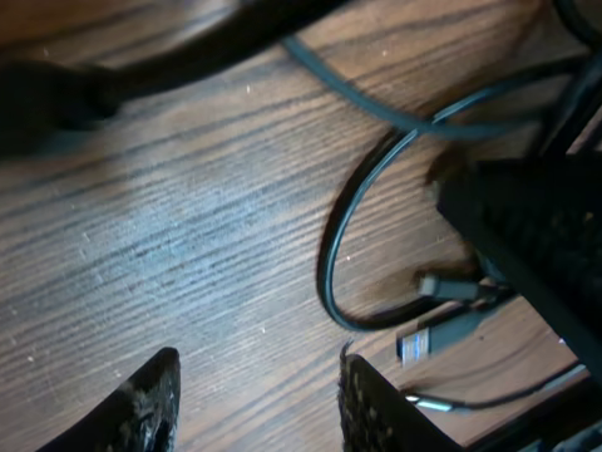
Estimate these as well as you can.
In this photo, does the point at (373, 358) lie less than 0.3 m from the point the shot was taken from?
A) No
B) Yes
B)
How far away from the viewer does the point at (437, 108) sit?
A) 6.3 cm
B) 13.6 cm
B)
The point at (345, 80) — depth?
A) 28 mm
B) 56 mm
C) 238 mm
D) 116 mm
D)
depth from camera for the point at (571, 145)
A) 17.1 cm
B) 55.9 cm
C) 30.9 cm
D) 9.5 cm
A)
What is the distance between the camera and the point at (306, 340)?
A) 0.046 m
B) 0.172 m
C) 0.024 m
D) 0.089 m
B)
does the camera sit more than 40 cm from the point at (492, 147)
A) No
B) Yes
A)
